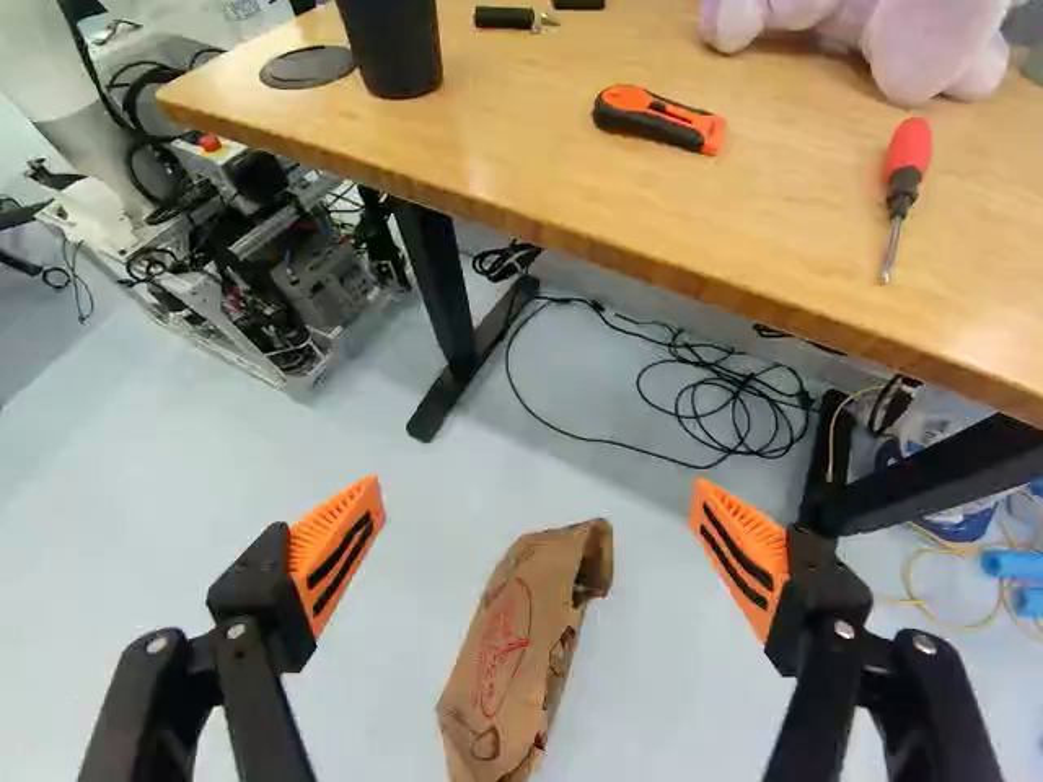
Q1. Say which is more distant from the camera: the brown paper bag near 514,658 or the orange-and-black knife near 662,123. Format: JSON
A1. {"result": "brown paper bag"}

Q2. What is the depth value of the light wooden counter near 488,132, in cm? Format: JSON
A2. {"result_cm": 30.0}

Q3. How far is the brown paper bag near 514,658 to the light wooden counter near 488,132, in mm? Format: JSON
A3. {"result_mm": 598}

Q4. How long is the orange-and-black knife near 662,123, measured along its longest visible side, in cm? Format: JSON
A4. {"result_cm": 10.3}

